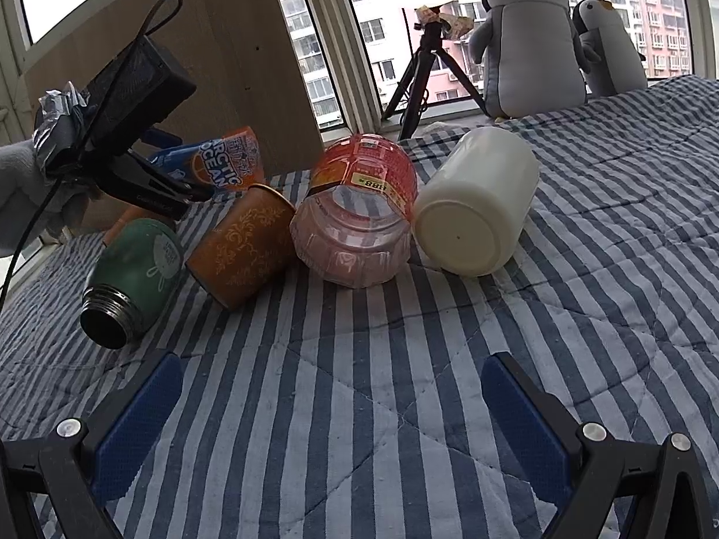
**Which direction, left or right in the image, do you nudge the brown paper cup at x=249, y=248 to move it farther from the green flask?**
right

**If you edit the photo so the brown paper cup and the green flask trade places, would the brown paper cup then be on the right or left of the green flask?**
left

